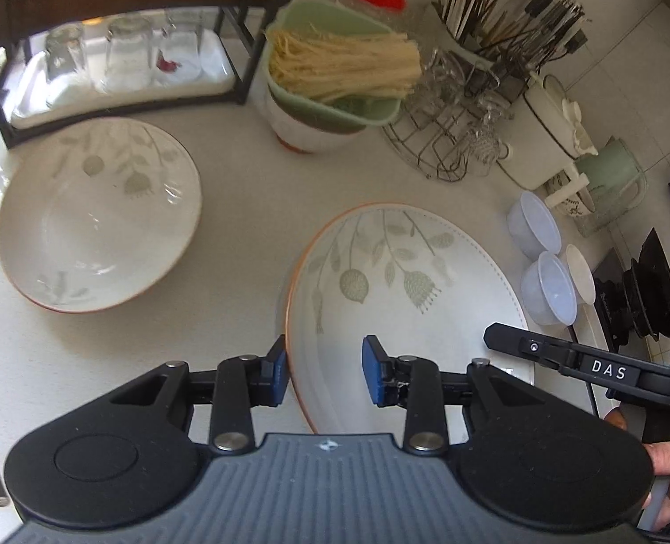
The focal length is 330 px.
**What distance is there between point (492, 217) and point (235, 212), in metres? Return JSON.**
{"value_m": 0.394}

**What distance is there between point (259, 238) and point (509, 400), in metres? Return JSON.**
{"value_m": 0.250}

**What distance is there between point (516, 278) and point (430, 15), in metres? Return JSON.**
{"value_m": 0.457}

**quick q: point (516, 278) under 0.3 m from the cam? Return JSON.**
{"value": false}

**Report the depth value at point (259, 238). (in metres) Return JSON.**
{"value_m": 0.291}

**Is the distance from the camera to point (492, 217) greater than the distance to point (235, 212)? Return JSON.**
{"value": true}

